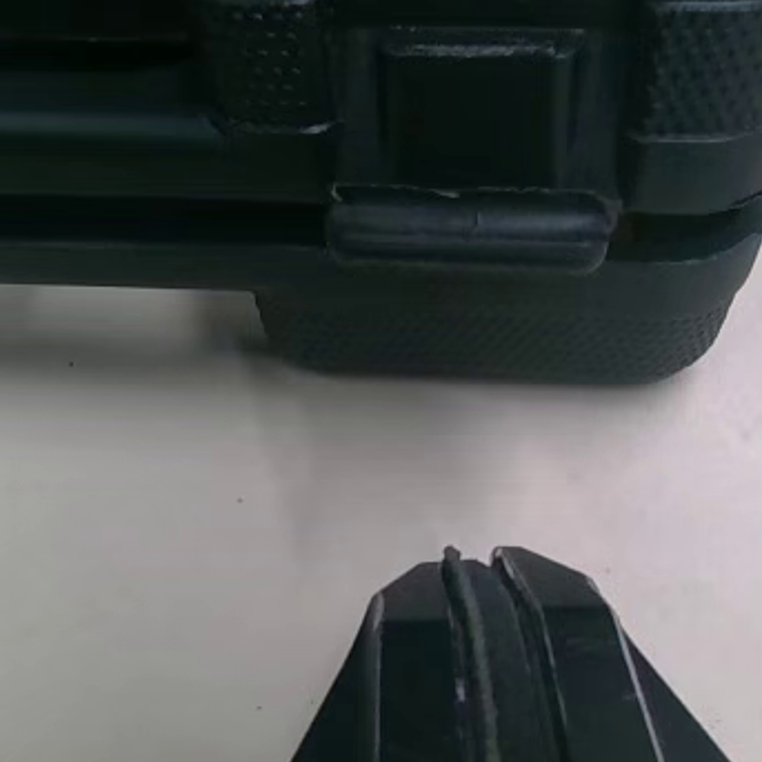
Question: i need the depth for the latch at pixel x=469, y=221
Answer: 8.5 cm

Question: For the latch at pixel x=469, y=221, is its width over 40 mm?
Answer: no

